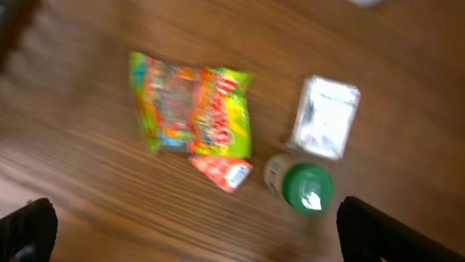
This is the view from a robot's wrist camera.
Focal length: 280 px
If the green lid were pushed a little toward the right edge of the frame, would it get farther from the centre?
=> Yes
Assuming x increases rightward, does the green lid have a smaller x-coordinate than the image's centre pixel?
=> No
